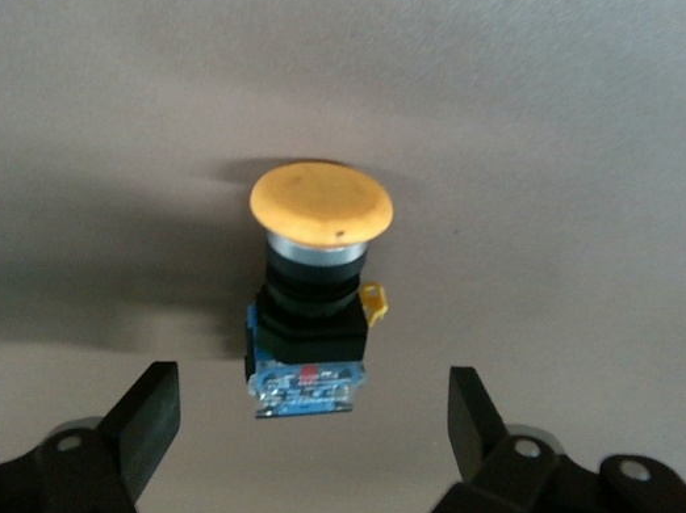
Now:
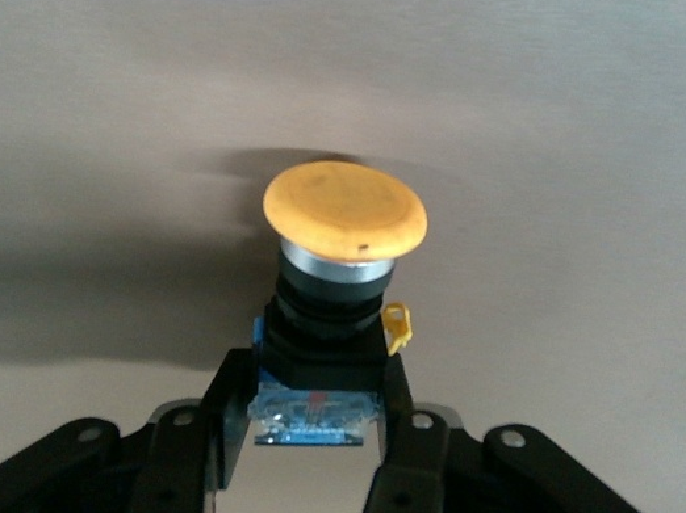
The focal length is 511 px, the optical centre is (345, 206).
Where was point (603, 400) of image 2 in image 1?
[583, 399]
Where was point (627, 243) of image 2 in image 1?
[606, 249]
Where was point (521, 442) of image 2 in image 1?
on the gripper
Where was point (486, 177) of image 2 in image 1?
[479, 185]
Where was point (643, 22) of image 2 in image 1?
[621, 50]
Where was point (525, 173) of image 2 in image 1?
[513, 182]
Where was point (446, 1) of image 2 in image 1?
[447, 26]
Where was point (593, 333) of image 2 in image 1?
[574, 334]
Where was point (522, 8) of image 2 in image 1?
[514, 34]
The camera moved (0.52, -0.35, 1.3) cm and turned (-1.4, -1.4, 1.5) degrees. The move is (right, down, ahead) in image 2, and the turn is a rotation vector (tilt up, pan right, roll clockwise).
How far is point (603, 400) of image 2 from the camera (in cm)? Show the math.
Match in image 1: (583, 399)
Lens distortion: small
Corrected for the turn = (583, 399) rotated by (1.4, 1.4, -1.5) degrees = (601, 381)
Parallax in y = 381 − 400 = -19 px
Pixels from centre = 381 − 206 = 175 px
Depth = (focal length × move down − pixels from centre × move ahead) ÷ parallax = (511 × (-0.35) − 175 × 1.3) ÷ (-19) = (-178.85 − 227.5) ÷ (-19) = -406.35 ÷ (-19) = 21.4 cm
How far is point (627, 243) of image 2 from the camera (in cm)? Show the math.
Match in image 1: (606, 249)
Lens distortion: small
Corrected for the turn = (606, 249) rotated by (1.4, 1.4, -1.5) degrees = (622, 230)
Parallax in y = 230 − 243 = -13 px
Pixels from centre = 230 − 206 = 24 px
Depth = (focal length × move down − pixels from centre × move ahead) ÷ parallax = (511 × (-0.35) − 24 × 1.3) ÷ (-13) = (-178.85 − 31.2) ÷ (-13) = -210.05 ÷ (-13) = 16.2 cm
